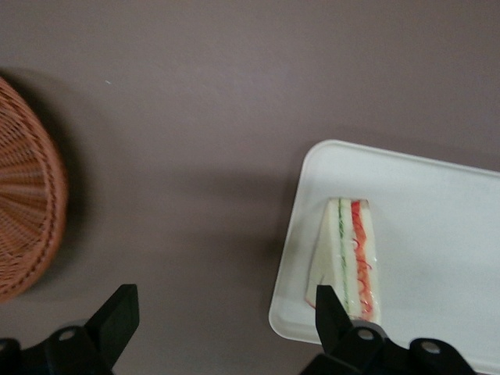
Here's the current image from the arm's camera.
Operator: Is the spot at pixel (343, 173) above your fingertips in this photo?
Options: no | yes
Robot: yes
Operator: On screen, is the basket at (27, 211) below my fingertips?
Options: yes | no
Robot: no
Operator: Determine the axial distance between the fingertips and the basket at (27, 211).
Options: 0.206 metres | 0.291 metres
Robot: 0.206 metres
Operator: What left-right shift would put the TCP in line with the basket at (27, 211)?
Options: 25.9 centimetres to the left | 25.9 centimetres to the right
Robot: 25.9 centimetres to the left
